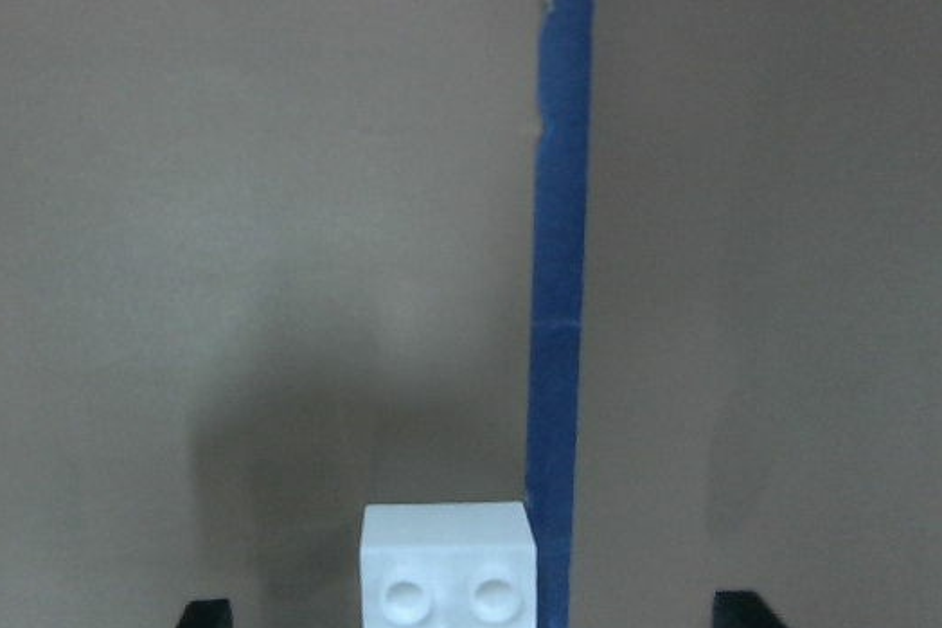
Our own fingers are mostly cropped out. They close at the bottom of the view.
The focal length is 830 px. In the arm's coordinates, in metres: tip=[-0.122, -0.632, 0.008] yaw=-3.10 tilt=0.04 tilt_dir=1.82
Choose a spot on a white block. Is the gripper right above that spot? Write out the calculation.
White block: at (446, 567)
Where the gripper would land: (466, 619)
Gap right in the picture: about -0.004 m
Gap up in the picture: about 0.014 m
Picture right, in the arm's axes = (cos(yaw), sin(yaw)) = (cos(-3.10), sin(-3.10)) = (-0.999, -0.042)
Picture up, in the arm's axes = (-sin(yaw), cos(yaw)) = (0.042, -0.999)
Move = gap right * picture right + gap up * picture up = -0.004 * (-0.999, -0.042) + 0.014 * (0.042, -0.999) = (0.005, -0.014) m
Goal = tip + move = (-0.122, -0.632) + (0.005, -0.014) = (-0.117, -0.646) m
Distance to move = sqrt(0.005^2 + (-0.014)^2) = 0.015 m
Lined up (within 0.02 m)? 0.015 < 0.02, so yes
